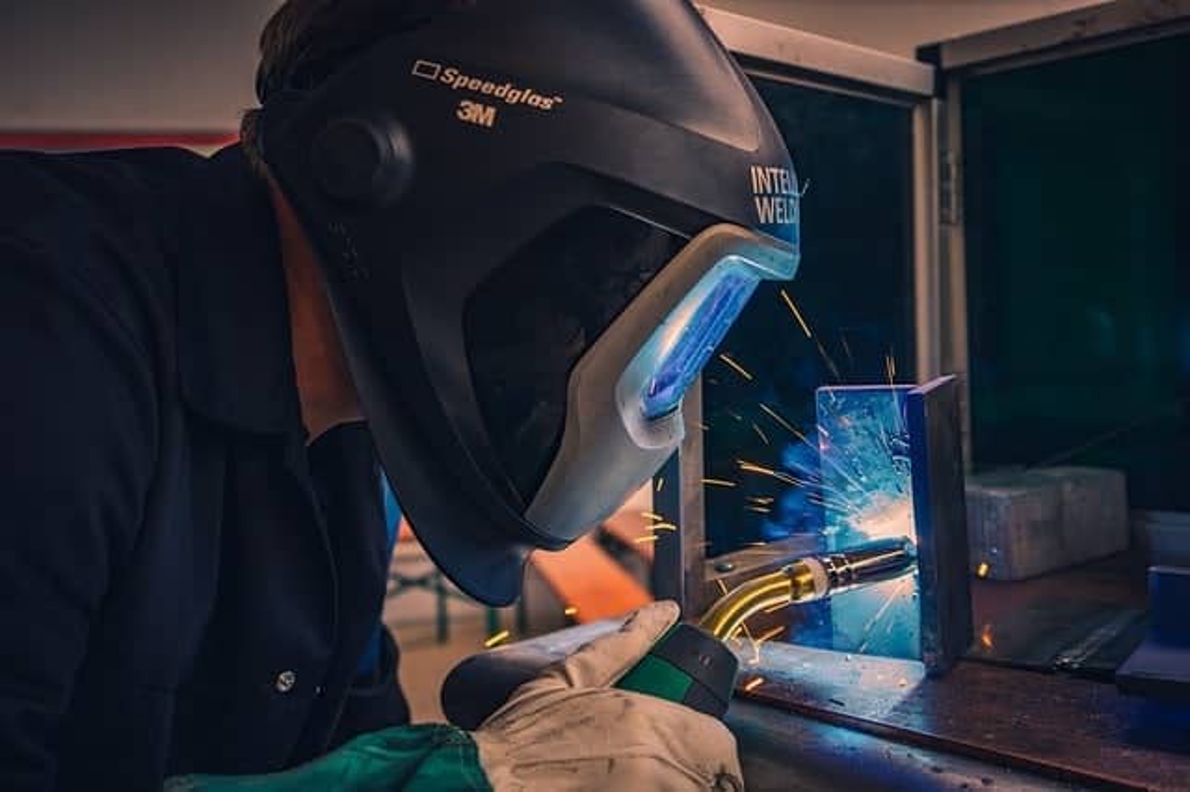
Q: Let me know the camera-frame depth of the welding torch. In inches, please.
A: roughly 37.5 inches
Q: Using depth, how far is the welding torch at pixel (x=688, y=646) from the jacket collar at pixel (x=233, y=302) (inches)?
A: roughly 12.0 inches
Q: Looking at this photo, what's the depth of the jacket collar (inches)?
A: roughly 34.8 inches
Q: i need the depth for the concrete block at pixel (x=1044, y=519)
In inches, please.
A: roughly 48.0 inches
